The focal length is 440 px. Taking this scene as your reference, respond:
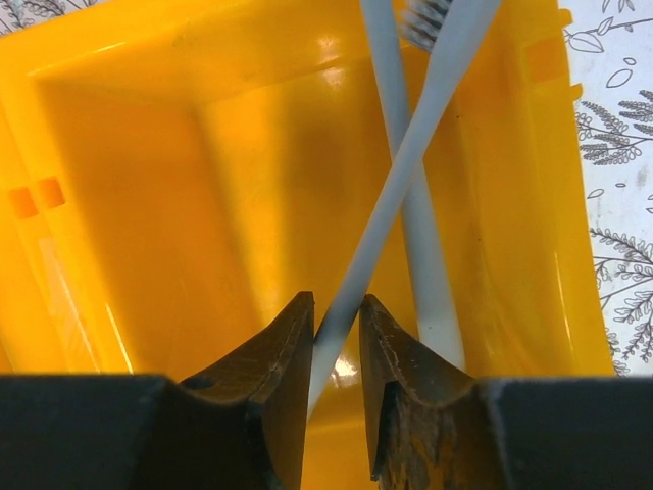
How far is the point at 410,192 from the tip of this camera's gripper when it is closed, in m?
0.046

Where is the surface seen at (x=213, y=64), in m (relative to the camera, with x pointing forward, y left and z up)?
(0.120, 0.030, 0.049)

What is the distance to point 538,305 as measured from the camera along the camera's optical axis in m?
0.104

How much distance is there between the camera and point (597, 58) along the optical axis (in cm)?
15.0

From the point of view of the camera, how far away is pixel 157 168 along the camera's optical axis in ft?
0.452

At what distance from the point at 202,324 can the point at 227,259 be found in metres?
0.035

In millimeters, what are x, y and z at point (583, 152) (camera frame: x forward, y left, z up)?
(157, -93, 34)

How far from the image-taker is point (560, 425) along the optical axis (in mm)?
31

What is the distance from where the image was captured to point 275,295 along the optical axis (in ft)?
0.604

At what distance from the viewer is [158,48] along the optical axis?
3.82 inches

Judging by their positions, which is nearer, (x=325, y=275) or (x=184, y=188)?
(x=184, y=188)

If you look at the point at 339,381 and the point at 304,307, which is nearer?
the point at 304,307

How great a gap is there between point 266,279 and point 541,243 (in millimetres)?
115

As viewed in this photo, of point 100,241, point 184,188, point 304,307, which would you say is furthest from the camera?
point 184,188

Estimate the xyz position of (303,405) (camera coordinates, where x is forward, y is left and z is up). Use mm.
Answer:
(116, 6, -42)

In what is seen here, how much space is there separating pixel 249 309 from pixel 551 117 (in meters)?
0.134

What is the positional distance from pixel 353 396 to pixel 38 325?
0.145 m

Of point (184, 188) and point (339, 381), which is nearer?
point (184, 188)

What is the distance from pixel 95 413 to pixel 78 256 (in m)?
0.083

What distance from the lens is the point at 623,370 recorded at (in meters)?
0.172

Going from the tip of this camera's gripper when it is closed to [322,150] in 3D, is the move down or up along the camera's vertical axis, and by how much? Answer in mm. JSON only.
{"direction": "up", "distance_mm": 56}

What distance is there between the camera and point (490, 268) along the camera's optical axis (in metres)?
0.163

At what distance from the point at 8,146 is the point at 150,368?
0.204 ft

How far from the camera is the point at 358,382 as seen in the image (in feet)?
0.611

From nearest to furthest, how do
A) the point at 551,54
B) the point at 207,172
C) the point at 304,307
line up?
the point at 551,54 < the point at 304,307 < the point at 207,172

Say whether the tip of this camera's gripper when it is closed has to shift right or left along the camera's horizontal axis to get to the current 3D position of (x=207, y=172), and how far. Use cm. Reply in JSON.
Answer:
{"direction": "left", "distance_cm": 4.9}

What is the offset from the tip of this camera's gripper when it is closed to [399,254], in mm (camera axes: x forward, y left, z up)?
(24, -26, 16)
